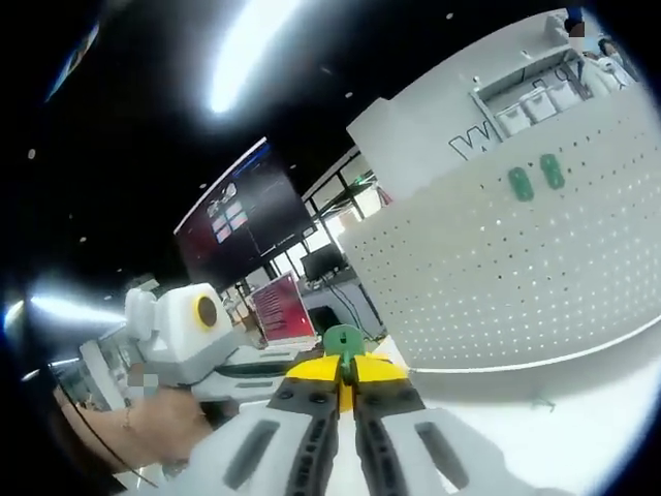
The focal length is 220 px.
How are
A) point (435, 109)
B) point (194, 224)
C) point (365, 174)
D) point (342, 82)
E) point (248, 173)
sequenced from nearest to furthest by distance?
point (248, 173)
point (194, 224)
point (342, 82)
point (435, 109)
point (365, 174)

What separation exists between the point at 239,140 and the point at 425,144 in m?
2.284

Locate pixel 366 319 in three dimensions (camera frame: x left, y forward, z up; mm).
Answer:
(-258, 2415, -753)

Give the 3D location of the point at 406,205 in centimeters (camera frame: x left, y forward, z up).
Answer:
(-9.7, 32.3, 7.5)

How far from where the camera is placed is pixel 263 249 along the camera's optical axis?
648mm

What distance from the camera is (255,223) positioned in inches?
25.14

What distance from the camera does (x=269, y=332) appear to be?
33.54 inches

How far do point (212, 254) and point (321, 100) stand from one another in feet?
7.635

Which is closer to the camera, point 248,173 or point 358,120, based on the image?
point 248,173

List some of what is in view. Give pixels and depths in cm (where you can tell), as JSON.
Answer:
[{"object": "white perforated mounting plate", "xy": [515, 269], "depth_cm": 23.7}, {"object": "green hook assembly", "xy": [344, 342], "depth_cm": 13.7}, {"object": "desk", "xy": [578, 413]}]

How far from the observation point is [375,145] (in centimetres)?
272.7

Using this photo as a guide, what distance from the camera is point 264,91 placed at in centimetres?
163.6

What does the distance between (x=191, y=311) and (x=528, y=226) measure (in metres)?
0.361

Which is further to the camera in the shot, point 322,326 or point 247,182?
point 322,326

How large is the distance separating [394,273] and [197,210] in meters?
0.746

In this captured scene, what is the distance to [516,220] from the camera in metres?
0.216

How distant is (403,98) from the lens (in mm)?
2267

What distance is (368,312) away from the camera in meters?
2.341
